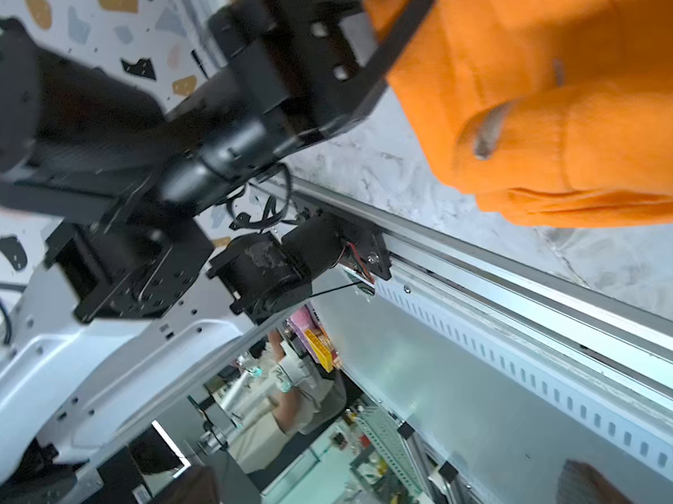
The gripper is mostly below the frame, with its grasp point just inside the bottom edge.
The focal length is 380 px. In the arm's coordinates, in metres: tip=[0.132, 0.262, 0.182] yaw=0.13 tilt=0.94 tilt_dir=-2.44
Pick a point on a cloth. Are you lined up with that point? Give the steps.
Cloth: at (654, 87)
Going straight down, the gripper lands at: (663, 205)
Error right in the picture ~ -0.017 m
Error up in the picture ~ 0.050 m
Picture right, in the arm's axes = (cos(yaw), sin(yaw)) = (cos(0.13), sin(0.13)) = (0.992, 0.130)
Picture up, in the arm's axes = (-sin(yaw), cos(yaw)) = (-0.130, 0.992)
Move = error right * picture right + error up * picture up = -0.017 * (0.992, 0.130) + 0.050 * (-0.130, 0.992) = (-0.023, 0.047) m
Target = tip + move = (0.132, 0.262) + (-0.023, 0.047) = (0.109, 0.309) m
Length of the move = sqrt((-0.023)**2 + 0.047**2) = 0.052 m
Lined up (within 0.02 m)? 0.052 >= 0.02, so no
